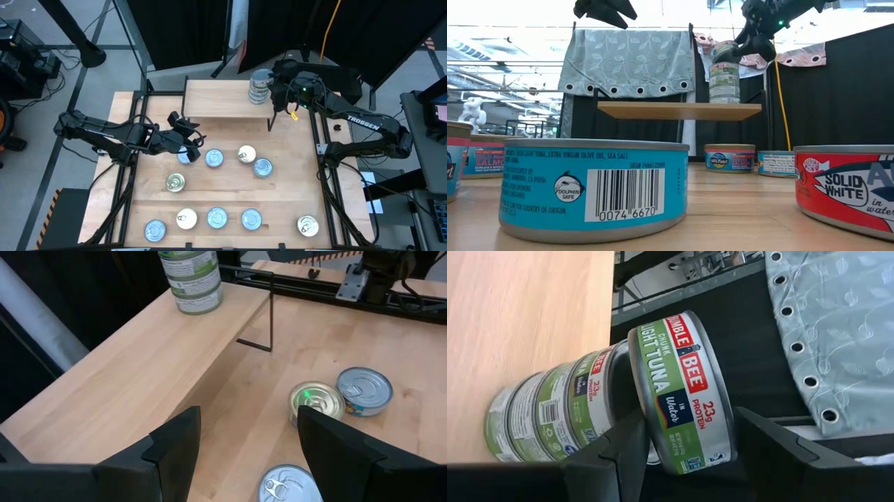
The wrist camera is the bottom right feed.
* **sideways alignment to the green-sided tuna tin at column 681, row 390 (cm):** left by 0.7
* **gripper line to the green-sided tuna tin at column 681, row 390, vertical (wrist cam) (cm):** up by 1.9
